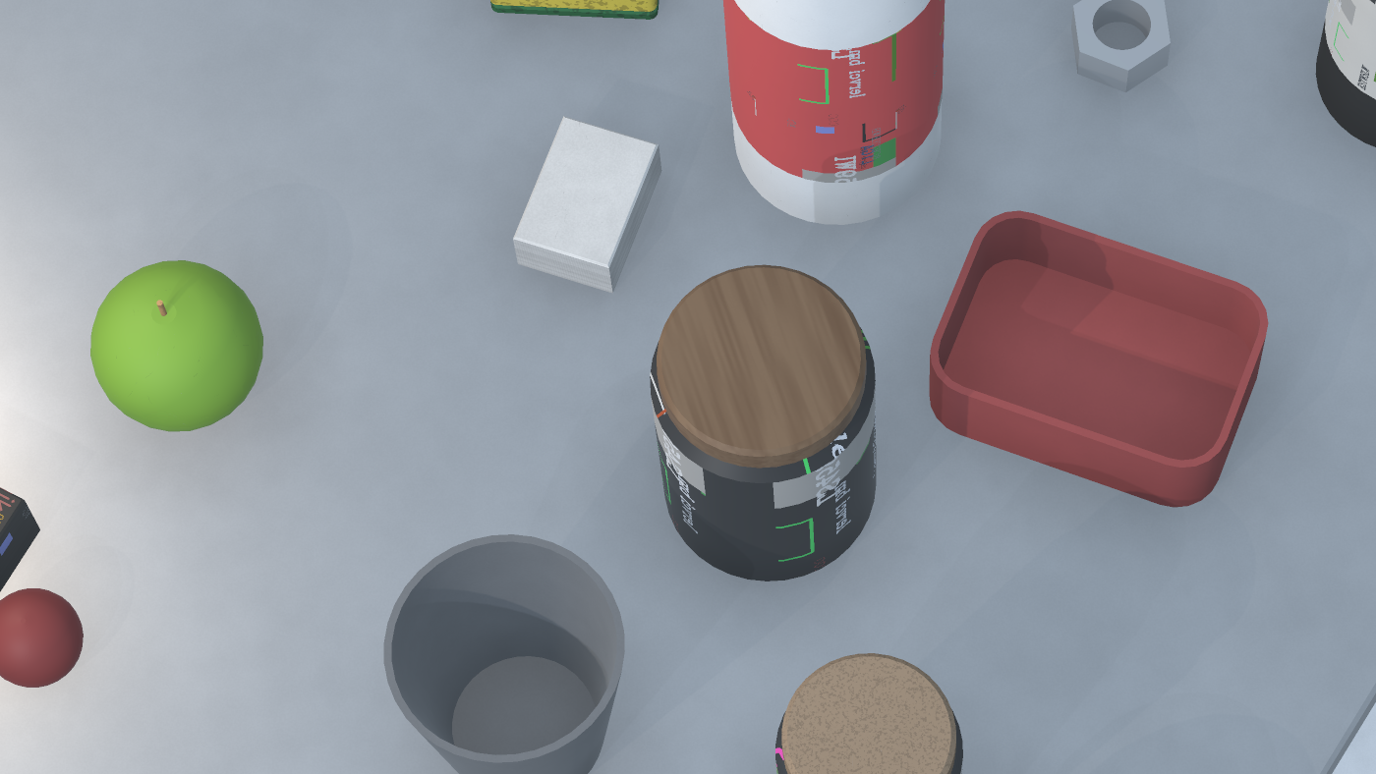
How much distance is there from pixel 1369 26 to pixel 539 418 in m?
0.373

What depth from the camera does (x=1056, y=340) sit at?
5.399 feet

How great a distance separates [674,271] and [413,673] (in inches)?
9.08

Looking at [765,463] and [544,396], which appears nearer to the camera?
[765,463]

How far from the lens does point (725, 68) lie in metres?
1.707

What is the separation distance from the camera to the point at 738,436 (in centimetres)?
149.6

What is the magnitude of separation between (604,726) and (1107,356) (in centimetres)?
27.1

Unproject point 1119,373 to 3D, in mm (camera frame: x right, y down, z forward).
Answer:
(178, -5, 1638)

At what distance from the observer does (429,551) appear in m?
1.624

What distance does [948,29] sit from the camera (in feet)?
5.607

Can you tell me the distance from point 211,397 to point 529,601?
6.30 inches

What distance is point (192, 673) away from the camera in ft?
5.276

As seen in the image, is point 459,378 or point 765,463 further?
point 459,378

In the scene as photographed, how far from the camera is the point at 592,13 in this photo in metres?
1.715

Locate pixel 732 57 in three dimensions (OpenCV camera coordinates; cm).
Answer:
(1.8, -13.2, 159.8)

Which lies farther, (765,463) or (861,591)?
(861,591)

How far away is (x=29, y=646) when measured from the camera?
157.6 centimetres
